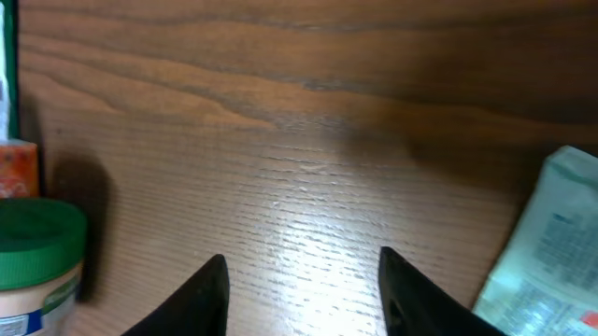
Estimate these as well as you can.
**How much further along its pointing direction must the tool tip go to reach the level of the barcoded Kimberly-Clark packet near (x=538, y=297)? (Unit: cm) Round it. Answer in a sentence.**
Along the gripper's pointing direction, the barcoded Kimberly-Clark packet near (x=538, y=297) lies ahead of the fingertips by 1 centimeter.

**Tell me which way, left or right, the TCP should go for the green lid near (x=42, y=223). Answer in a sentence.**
To reach the green lid near (x=42, y=223), the hand has to go left.

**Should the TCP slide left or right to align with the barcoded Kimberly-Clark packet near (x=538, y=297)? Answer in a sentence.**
To line up with the barcoded Kimberly-Clark packet near (x=538, y=297), the gripper must shift right.

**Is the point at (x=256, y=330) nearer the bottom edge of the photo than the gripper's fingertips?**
Yes.

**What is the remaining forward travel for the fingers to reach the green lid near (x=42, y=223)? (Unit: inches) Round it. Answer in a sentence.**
The forward distance from the fingertips along the tool axis to the green lid near (x=42, y=223) is 3 inches.

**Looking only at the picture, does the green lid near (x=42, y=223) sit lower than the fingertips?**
No.

